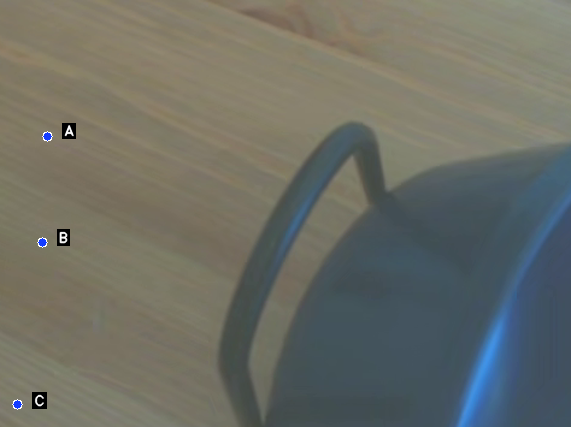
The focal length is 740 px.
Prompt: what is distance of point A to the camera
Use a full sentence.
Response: The image puts point A at a depth of 10.7 in.

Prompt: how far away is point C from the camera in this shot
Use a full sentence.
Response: The camera is separated from point C by 9.4 in.

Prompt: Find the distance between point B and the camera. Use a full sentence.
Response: The image puts point B at a depth of 10.1 in.

